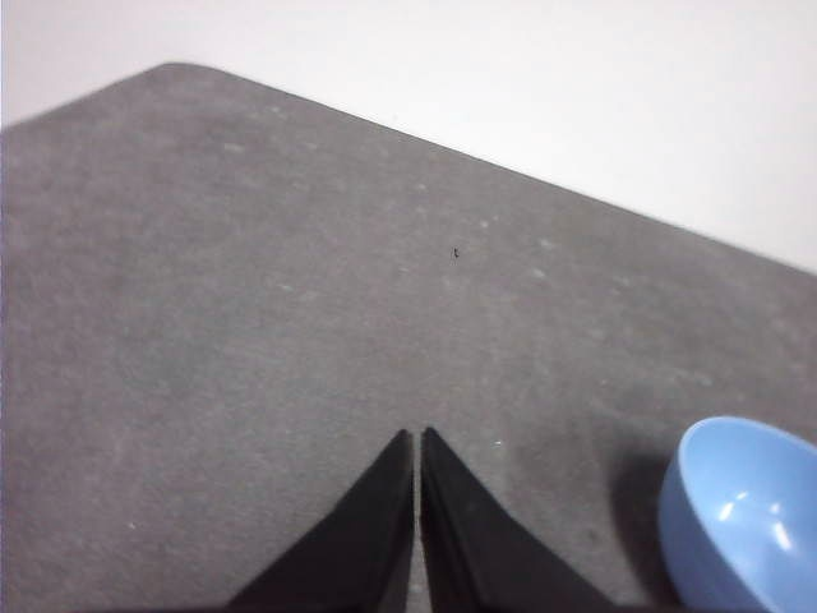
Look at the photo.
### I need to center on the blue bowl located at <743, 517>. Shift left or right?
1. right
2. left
1

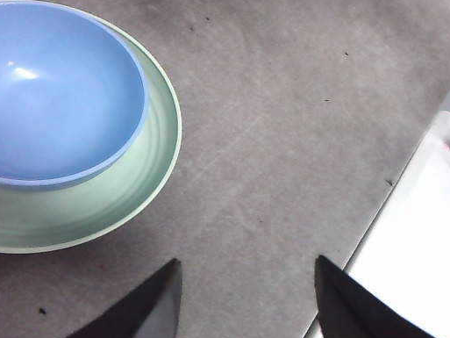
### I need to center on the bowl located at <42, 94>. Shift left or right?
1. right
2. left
2

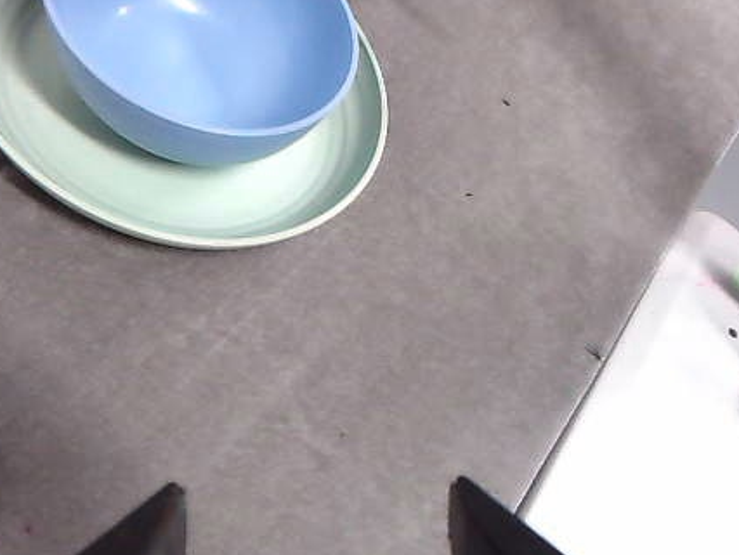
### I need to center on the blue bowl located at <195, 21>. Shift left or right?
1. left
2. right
1

